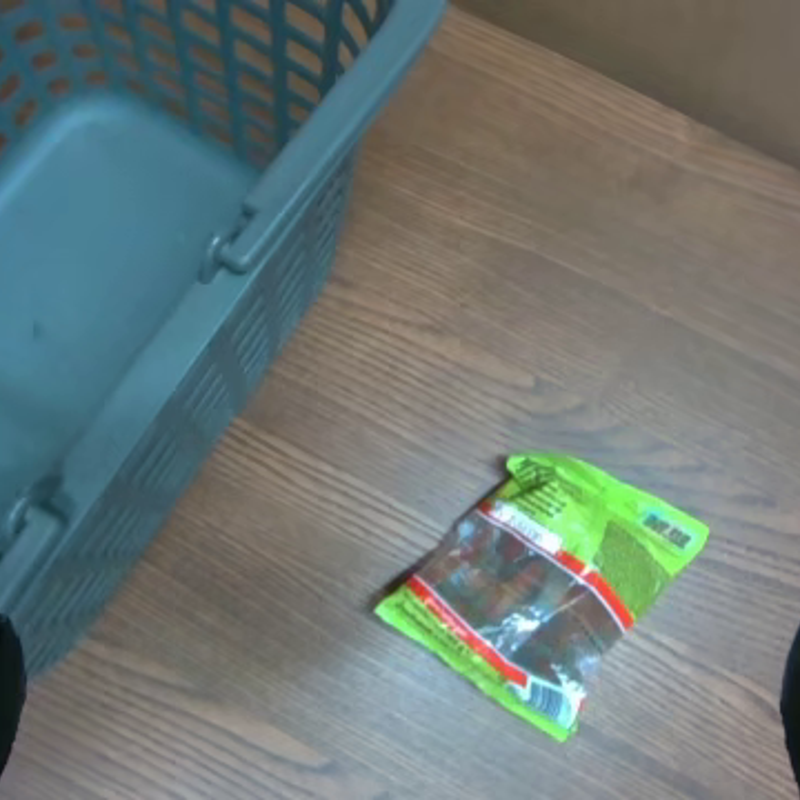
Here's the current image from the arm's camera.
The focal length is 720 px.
(1) What would you say the width of the green packet at (558,558) is? Tell me briefly.
Solution: It measures about 0.120 m.
(2) I'd like to know the distance between the green packet at (558,558) and the basket at (16,187). Tell me briefly.
Solution: The distance is about 0.450 m.
(3) How far away does the basket at (16,187) sit from the point where this was shot? Tell me briefly.
Solution: Depth: 0.509 m.
